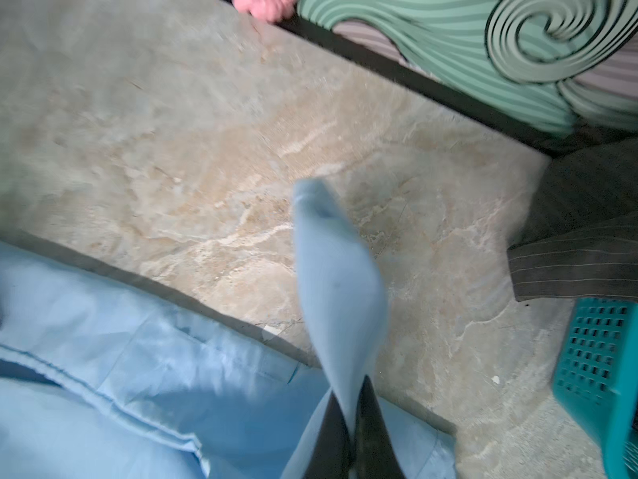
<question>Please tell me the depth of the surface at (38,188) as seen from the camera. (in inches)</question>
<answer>13.2 inches</answer>
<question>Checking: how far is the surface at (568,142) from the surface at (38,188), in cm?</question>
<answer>60.8 centimeters</answer>
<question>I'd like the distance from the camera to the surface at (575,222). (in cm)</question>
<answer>22.5 centimeters</answer>
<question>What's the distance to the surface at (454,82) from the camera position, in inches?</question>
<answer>12.8 inches</answer>
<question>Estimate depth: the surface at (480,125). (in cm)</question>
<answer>30.5 centimeters</answer>
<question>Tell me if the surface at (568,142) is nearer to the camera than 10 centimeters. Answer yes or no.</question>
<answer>no</answer>
